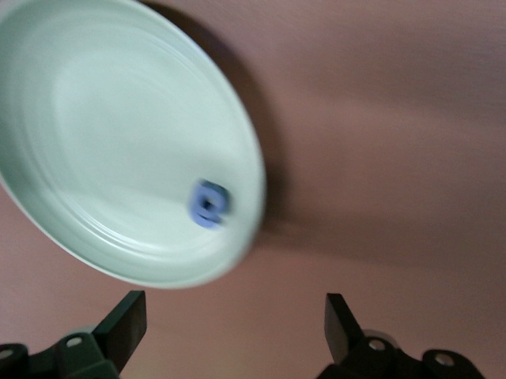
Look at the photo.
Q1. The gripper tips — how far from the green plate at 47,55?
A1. My estimate: 191 millimeters.

